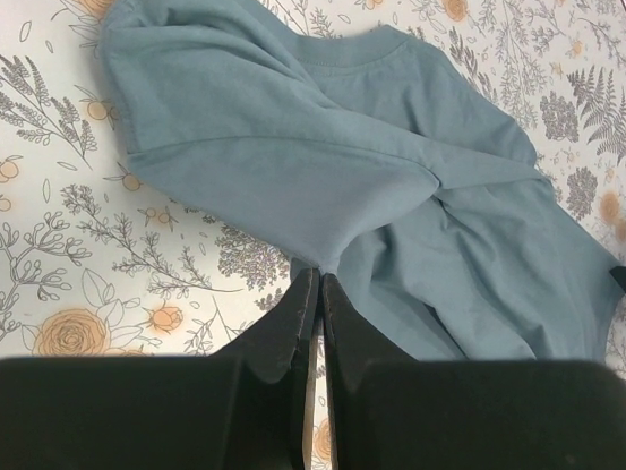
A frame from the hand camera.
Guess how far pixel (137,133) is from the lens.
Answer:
That's 269 mm.
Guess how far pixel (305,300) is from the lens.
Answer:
That's 114 mm.
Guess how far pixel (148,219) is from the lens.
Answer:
That's 291 mm.
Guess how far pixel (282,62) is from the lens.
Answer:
That's 307 mm.
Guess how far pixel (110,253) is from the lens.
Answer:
That's 282 mm.
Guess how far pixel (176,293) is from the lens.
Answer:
That's 302 mm.
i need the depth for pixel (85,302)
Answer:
Close to 277 mm.
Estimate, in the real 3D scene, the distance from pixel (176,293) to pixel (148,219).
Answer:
Roughly 53 mm in a straight line.
